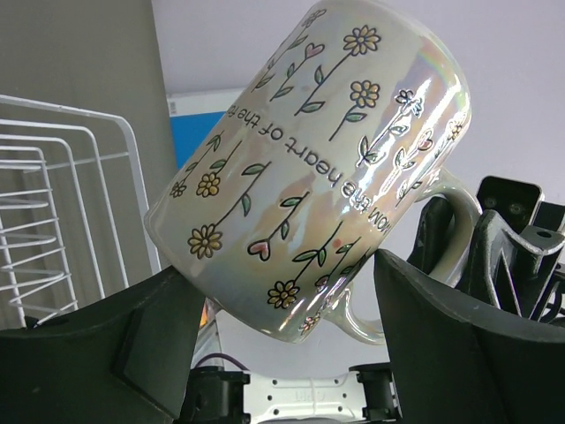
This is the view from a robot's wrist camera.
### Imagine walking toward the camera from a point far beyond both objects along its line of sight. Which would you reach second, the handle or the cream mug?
the cream mug

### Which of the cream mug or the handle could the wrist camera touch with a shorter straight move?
the cream mug

